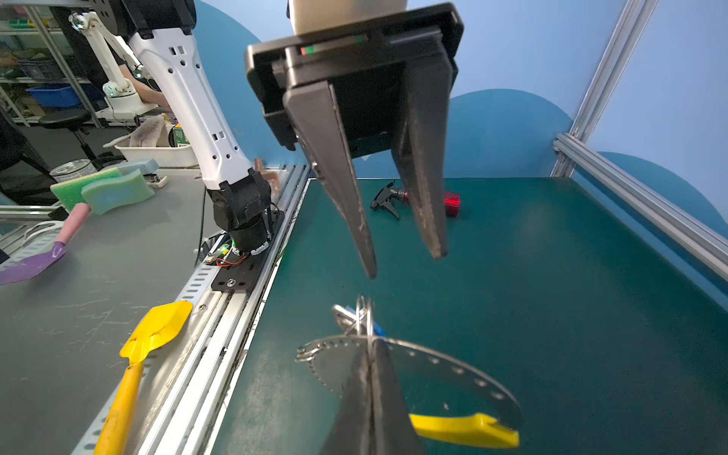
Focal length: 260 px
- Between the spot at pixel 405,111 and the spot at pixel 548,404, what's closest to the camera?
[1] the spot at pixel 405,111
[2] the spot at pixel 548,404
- [1]
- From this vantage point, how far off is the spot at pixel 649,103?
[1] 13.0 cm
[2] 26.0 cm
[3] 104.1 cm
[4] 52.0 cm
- [4]
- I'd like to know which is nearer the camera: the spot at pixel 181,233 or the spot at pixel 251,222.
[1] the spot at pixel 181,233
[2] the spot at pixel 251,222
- [2]
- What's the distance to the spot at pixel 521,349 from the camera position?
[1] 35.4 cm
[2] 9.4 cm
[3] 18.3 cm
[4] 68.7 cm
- [1]
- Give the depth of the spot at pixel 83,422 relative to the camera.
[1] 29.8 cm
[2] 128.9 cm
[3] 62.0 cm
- [1]
